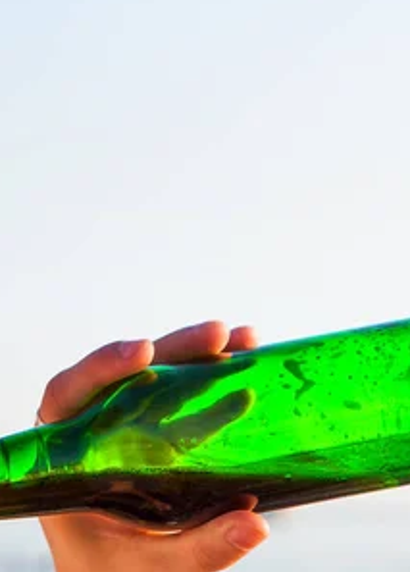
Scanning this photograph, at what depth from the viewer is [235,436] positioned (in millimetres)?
1971

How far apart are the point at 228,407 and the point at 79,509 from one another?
0.73 feet

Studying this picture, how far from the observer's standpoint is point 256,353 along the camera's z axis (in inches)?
76.3

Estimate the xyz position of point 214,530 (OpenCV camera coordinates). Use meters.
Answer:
(0.01, 0.27, 1.73)

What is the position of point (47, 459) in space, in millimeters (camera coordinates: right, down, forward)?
(-196, 215, 1974)

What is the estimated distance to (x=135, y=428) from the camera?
1.99 meters

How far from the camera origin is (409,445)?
1887 millimetres

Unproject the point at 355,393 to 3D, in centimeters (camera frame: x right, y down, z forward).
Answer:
(18, 13, 191)

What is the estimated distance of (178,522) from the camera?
1.95 m

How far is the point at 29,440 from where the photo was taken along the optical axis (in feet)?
6.48

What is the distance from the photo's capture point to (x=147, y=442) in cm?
198

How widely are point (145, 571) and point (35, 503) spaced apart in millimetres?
185

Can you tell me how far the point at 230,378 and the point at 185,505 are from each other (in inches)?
6.7

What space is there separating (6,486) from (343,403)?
0.43 m

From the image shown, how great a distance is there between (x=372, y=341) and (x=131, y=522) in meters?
0.36

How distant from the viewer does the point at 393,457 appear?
6.22 ft

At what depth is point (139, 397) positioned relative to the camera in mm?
1973

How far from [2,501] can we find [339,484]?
415mm
